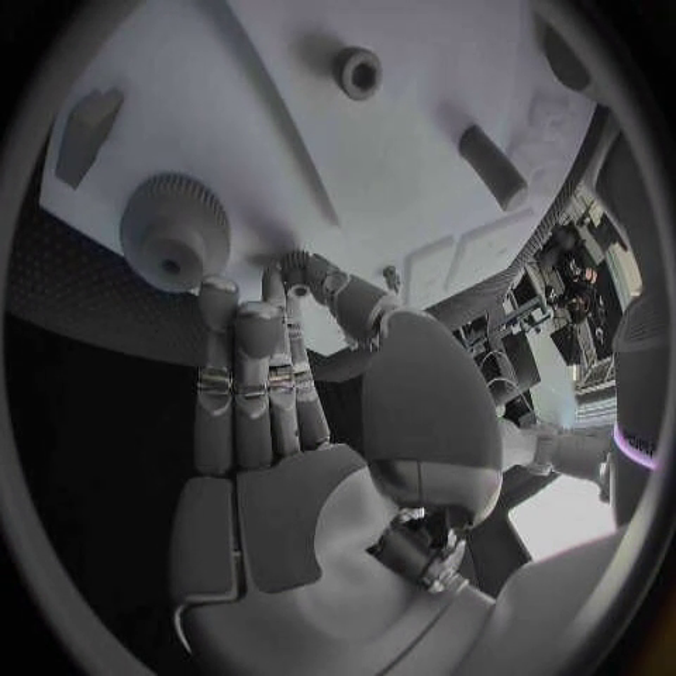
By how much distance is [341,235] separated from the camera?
0.407ft

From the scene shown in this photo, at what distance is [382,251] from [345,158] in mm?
89

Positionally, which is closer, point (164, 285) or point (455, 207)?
point (164, 285)

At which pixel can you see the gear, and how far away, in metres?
(173, 230), 0.060 metres

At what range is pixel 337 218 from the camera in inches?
4.33

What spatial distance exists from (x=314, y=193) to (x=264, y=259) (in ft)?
0.167

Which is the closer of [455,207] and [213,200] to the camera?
[213,200]

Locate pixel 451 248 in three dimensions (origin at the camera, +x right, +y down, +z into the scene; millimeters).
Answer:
(117, -70, 158)

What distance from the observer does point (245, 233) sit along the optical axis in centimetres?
9.7

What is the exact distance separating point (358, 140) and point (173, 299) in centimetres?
15.5

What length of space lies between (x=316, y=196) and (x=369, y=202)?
0.099ft

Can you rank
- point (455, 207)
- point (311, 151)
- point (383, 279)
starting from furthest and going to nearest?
point (383, 279), point (455, 207), point (311, 151)

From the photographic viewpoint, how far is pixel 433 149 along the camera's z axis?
7.2cm

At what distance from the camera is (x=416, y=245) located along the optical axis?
0.154m

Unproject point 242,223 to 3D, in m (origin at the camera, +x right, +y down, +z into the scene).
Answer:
(-0.049, -0.051, 0.091)

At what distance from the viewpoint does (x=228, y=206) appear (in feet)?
0.261

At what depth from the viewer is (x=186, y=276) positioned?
0.079 m

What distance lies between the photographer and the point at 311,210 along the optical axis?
0.100 m
